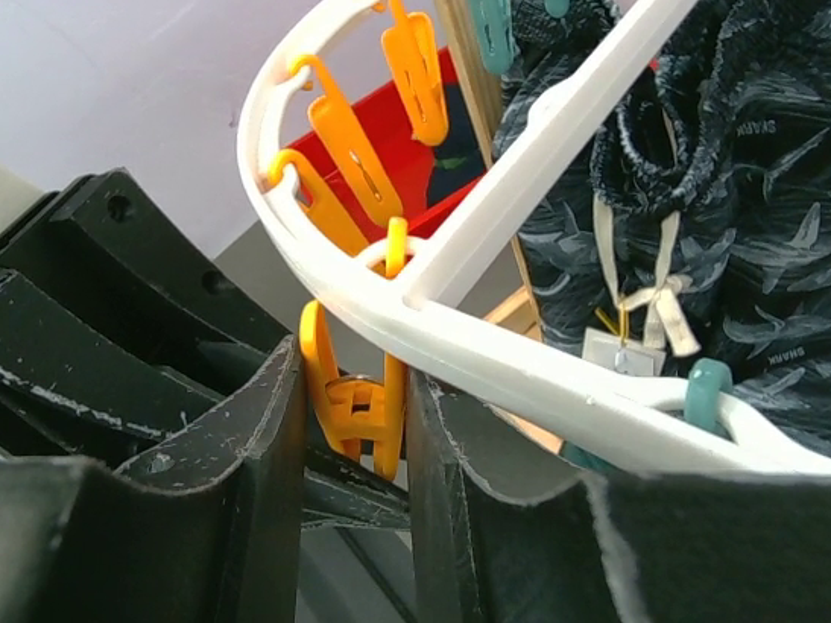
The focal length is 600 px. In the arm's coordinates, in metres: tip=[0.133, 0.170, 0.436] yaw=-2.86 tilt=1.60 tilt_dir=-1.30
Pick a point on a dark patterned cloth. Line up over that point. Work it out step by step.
Dark patterned cloth: pixel (739, 94)
Spot straight below the gripper: (358, 347)
Error right in the picture ~ 0.169 m
Error up in the picture ~ 0.196 m
Picture right, in the arm's axes = (cos(yaw), sin(yaw)) = (cos(-2.86), sin(-2.86)) = (-0.961, -0.278)
Picture up, in the arm's axes = (-sin(yaw), cos(yaw)) = (0.278, -0.961)
Move = error right * picture right + error up * picture up = 0.169 * (-0.961, -0.278) + 0.196 * (0.278, -0.961) = (-0.108, -0.235) m
New position = tip + move = (0.133, 0.170) + (-0.108, -0.235) = (0.025, -0.065) m
Distance to move = sqrt((-0.108)**2 + (-0.235)**2) = 0.259 m
Lined up before the move (within 0.02 m)? 0.259 >= 0.02, so no
